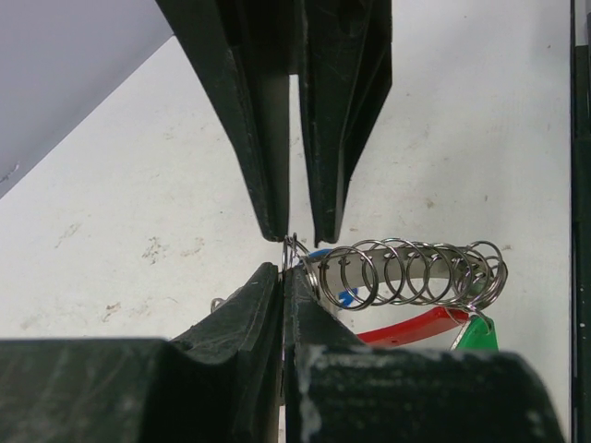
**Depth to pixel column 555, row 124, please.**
34.3 centimetres

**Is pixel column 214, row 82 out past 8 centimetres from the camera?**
yes

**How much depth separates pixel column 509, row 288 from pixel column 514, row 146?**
8.0 centimetres

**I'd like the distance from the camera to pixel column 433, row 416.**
2.9 centimetres

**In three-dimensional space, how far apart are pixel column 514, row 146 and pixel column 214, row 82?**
30.2 centimetres

